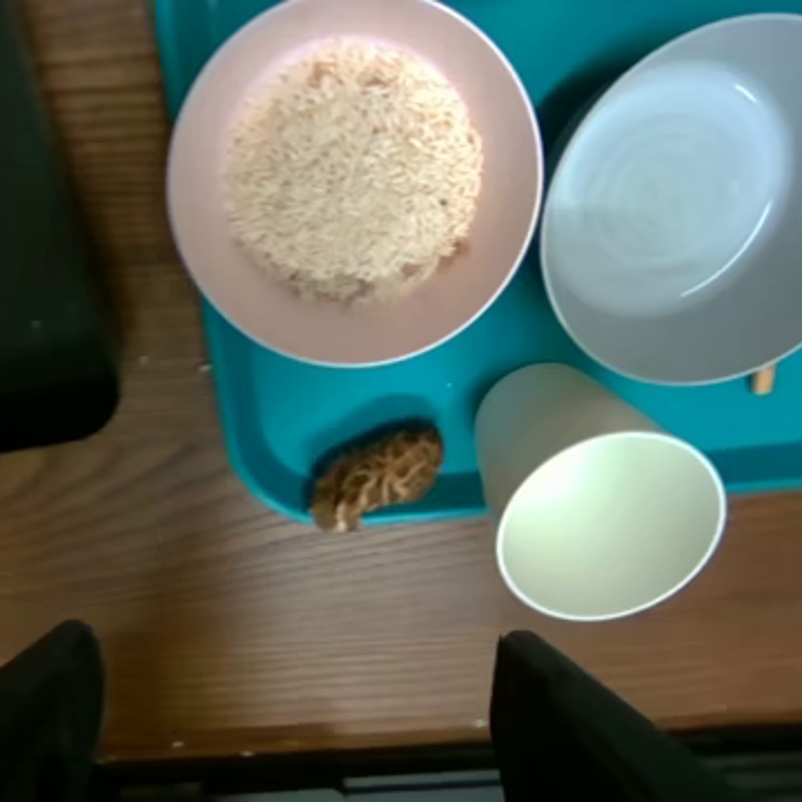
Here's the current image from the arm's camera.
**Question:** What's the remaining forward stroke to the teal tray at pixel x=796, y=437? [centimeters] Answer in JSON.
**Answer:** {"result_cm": 21.7}

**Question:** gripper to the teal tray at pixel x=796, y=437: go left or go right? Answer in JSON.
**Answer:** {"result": "right"}

